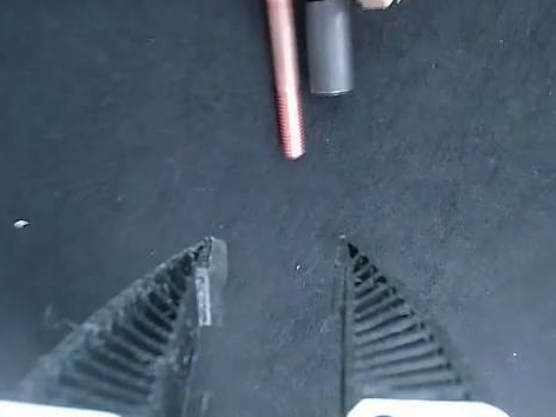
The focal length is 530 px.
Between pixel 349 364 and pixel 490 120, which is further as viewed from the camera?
pixel 490 120

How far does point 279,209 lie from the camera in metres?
0.235

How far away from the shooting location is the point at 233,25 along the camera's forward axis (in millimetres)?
209

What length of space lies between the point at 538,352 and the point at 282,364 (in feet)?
0.395

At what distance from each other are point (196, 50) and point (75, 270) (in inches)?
4.42

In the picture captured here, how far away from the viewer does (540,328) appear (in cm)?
26.1

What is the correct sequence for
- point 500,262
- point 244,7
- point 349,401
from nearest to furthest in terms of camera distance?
1. point 349,401
2. point 244,7
3. point 500,262

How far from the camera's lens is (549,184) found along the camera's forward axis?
9.40 inches

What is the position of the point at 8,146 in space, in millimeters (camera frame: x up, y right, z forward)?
(26, -113, 218)

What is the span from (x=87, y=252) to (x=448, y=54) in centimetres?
17.5

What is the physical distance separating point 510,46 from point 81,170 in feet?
0.603

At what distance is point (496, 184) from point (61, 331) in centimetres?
20.6

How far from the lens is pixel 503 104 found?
8.90 inches

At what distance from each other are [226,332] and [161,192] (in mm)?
74

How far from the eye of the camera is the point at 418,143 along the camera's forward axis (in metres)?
0.229

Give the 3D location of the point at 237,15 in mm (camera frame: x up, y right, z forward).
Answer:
(76, -16, 207)

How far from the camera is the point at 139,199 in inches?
9.05

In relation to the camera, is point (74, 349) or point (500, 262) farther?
point (500, 262)

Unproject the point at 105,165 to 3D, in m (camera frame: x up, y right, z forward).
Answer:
(0.018, -0.074, 0.224)

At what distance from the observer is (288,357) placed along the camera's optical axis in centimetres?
25.9

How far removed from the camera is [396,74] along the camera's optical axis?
0.719 feet

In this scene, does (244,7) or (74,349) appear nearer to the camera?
(74,349)

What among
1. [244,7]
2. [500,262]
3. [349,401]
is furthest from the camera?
[500,262]
